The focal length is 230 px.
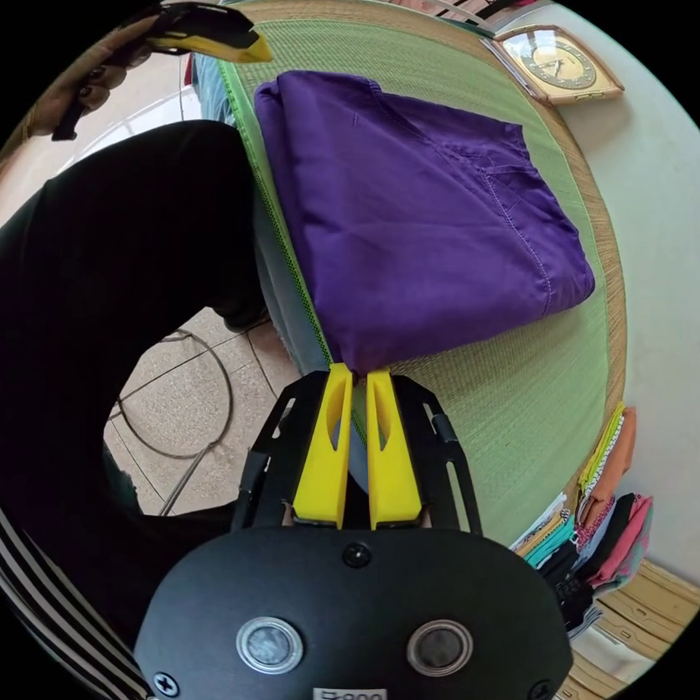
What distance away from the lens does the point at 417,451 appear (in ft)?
0.24

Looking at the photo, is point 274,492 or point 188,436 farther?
point 188,436

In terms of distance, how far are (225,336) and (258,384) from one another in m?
0.20

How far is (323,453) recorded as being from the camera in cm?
7.3

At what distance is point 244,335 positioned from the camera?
2.443ft

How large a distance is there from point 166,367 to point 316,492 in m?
0.89

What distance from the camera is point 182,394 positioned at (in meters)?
0.71

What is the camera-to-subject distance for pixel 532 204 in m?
0.23

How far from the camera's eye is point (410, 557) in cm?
3.8

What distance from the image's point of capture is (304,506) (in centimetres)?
5.6

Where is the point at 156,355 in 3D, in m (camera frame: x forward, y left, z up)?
(0.670, 0.687, -0.003)

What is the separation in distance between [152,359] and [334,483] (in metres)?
0.93

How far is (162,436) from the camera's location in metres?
0.69

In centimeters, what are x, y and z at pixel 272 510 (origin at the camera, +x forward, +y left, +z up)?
(5.4, 2.2, -4.5)

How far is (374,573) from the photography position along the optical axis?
0.04 metres

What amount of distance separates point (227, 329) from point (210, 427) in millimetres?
358

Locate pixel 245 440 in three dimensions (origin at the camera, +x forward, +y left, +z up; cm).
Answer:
(77.1, 38.9, -32.3)

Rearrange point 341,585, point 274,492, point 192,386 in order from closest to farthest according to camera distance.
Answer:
point 341,585 → point 274,492 → point 192,386

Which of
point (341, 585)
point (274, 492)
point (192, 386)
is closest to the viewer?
point (341, 585)

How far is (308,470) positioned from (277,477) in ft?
0.03

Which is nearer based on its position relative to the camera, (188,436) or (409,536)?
(409,536)

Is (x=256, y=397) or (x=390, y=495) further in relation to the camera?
(x=256, y=397)
